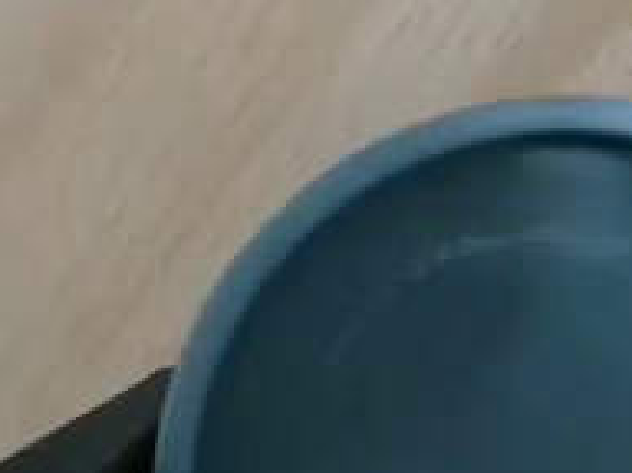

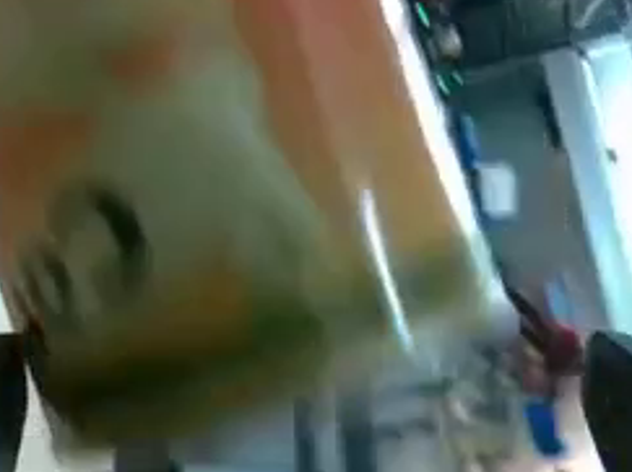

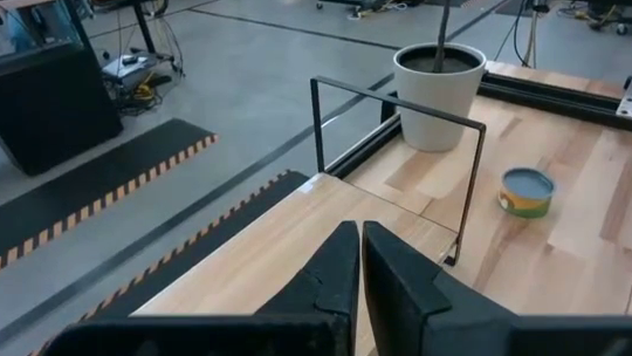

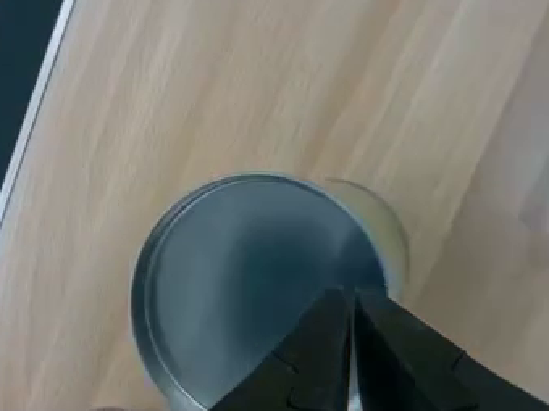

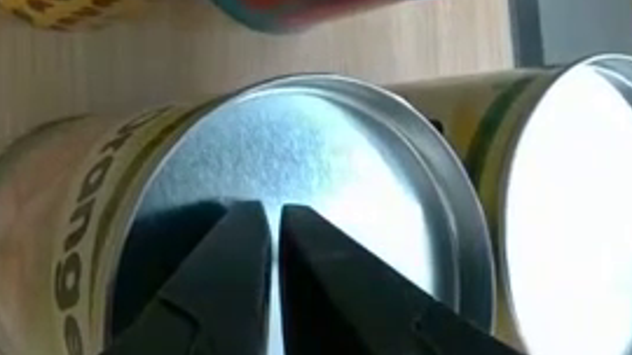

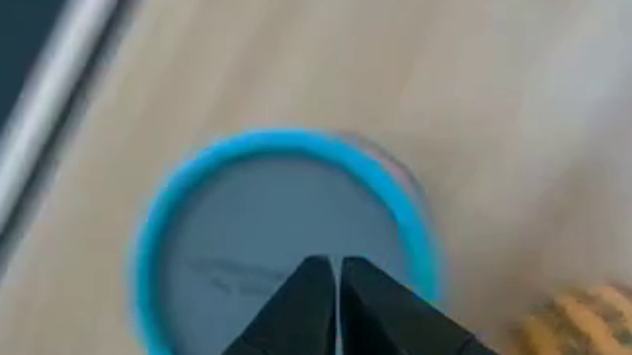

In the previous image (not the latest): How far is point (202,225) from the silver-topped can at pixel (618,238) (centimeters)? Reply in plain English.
Straight-line distance, point (202,225) to the silver-topped can at pixel (618,238): 8.7 centimetres.

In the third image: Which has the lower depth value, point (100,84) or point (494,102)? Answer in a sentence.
For point (100,84) versus point (494,102), closer to the camera is point (494,102).

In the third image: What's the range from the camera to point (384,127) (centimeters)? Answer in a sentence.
The distance from the camera to point (384,127) is 64.2 centimetres.

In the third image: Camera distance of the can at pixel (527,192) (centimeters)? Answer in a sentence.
The distance between the lens and the can at pixel (527,192) is 46.6 centimetres.

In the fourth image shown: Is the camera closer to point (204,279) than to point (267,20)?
Yes.

